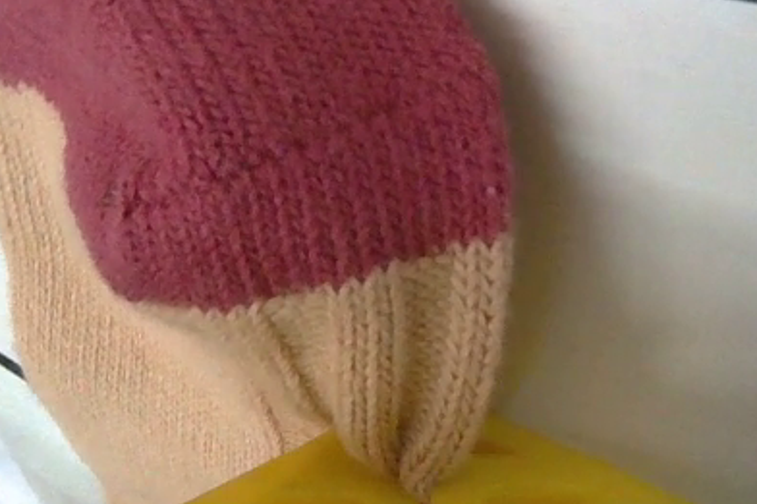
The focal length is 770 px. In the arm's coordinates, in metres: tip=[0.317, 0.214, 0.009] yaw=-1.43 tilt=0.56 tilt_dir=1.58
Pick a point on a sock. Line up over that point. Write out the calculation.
Sock: at (228, 109)
Spot straight below the gripper: (430, 443)
Offset right in the image ≈ -0.007 m
Offset up in the image ≈ 0.048 m
Image right, in the arm's axes = (cos(yaw), sin(yaw)) = (cos(-1.43), sin(-1.43)) = (0.140, -0.990)
Image up, in the arm's axes = (-sin(yaw), cos(yaw)) = (0.990, 0.140)
Move = offset right × image right + offset up × image up = -0.007 × (0.140, -0.990) + 0.048 × (0.990, 0.140) = (0.047, 0.014) m
New position = tip + move = (0.317, 0.214) + (0.047, 0.014) = (0.364, 0.228) m
Distance to move = √(0.047² + 0.014²) = 0.049 m
Lined up before the move (within 0.02 m)? 0.049 ≥ 0.02, so no
